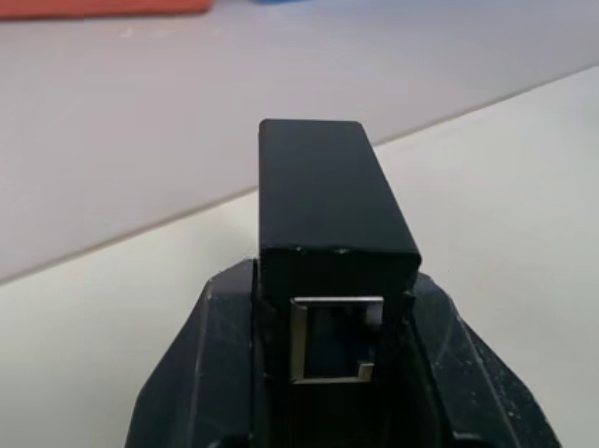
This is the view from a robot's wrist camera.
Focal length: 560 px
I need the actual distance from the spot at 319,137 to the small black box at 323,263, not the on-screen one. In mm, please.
33 mm
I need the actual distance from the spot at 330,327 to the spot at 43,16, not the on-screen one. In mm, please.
306 mm
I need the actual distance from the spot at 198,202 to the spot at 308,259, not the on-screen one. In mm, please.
122 mm
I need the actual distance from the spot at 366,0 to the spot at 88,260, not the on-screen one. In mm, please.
284 mm
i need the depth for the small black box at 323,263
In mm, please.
66 mm
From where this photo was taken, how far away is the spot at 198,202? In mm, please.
183 mm
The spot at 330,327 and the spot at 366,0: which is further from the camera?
the spot at 366,0
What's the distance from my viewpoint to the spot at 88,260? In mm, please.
156 mm
